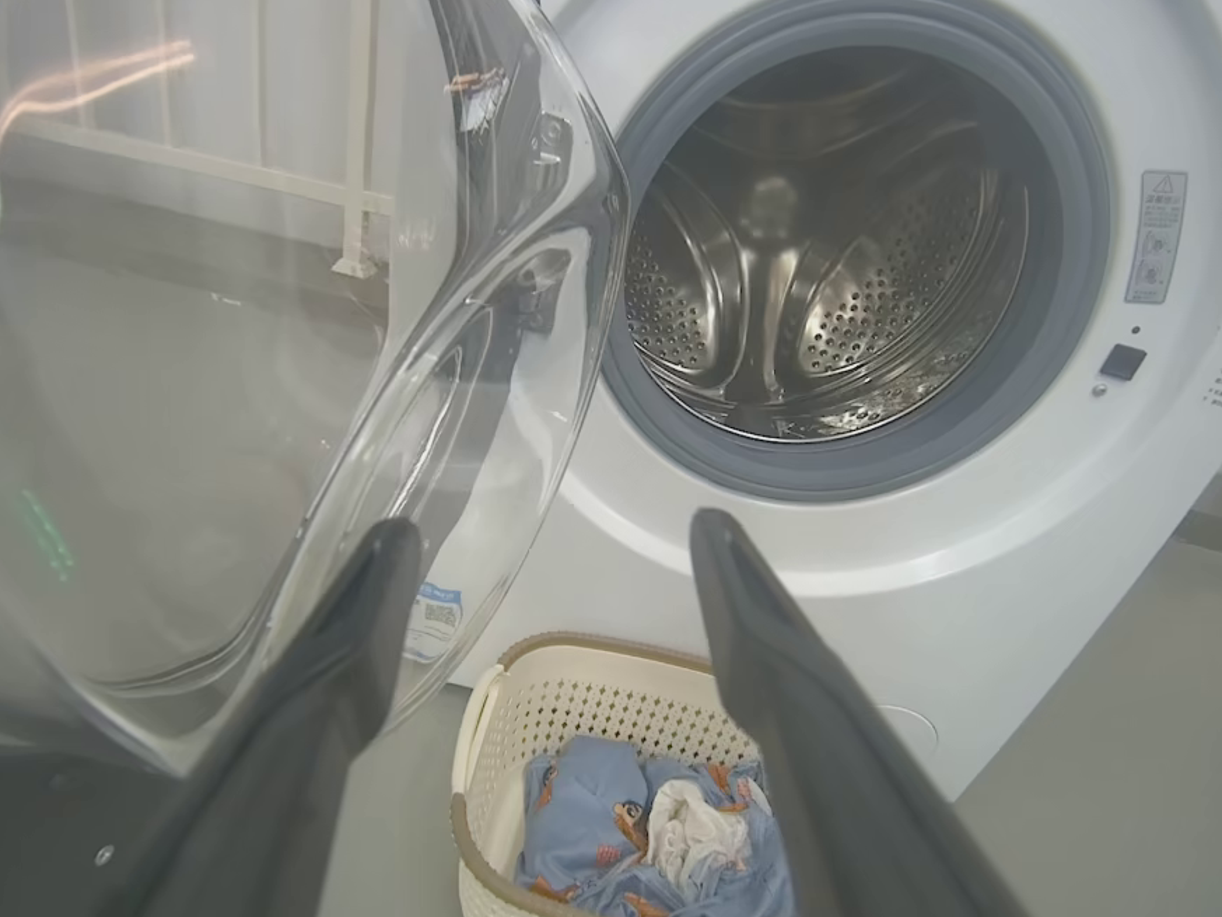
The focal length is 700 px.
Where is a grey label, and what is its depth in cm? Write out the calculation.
Location: (1162, 185)
Edge pixels: (1148, 303), (1166, 171)
Size in the image = √((1166 - 1148)² + (303 - 171)²) = 133 px
Real size ≈ 7.9 cm
Distance = focal length · real size / size in the image = 700 · 7.9 / 133 = 41.6 cm
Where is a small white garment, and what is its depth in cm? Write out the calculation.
Location: (694, 833)
Edge pixels: (655, 795), (723, 867)
Size in the image = √((723 - 655)² + (867 - 795)²) = 99 px
Real size ≈ 6.6 cm
Distance = focal length · real size / size in the image = 700 · 6.6 / 99 = 46.7 cm
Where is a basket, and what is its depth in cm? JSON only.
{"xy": [570, 686], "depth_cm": 57.8}
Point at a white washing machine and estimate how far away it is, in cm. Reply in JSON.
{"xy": [1030, 154], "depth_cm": 39.9}
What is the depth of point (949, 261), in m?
0.458
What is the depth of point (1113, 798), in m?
0.694
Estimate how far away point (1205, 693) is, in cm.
87.3
